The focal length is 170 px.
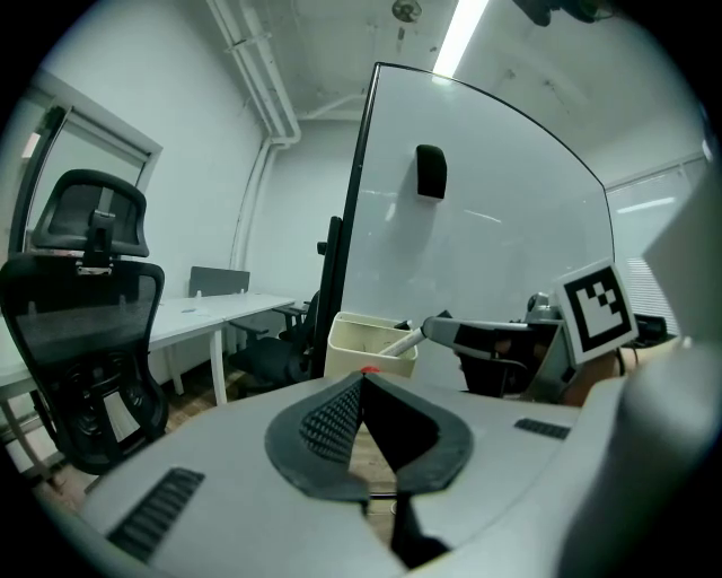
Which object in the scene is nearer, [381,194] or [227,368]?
[381,194]

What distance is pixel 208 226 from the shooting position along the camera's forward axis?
1232mm

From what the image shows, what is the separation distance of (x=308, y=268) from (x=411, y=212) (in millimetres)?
1732

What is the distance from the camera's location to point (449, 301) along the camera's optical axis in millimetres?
300

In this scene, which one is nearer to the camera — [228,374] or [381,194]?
[381,194]

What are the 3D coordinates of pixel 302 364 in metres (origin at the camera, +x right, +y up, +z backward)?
(-0.363, -0.476, -1.004)

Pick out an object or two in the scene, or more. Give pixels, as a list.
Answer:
- whiteboard marker [404,341]

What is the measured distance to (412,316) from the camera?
302 mm

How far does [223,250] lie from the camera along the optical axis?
1.507 metres

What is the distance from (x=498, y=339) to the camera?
12.4cm

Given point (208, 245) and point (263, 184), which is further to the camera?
point (263, 184)

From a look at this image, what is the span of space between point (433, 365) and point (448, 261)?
20.4 centimetres

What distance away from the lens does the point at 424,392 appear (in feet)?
0.234

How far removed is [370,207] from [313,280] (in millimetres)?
1689

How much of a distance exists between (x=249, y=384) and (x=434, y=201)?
1741 mm

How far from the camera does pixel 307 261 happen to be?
6.164 ft

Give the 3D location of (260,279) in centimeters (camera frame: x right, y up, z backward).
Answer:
(-122.5, 12.2, -191.3)

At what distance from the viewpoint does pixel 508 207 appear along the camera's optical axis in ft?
0.947
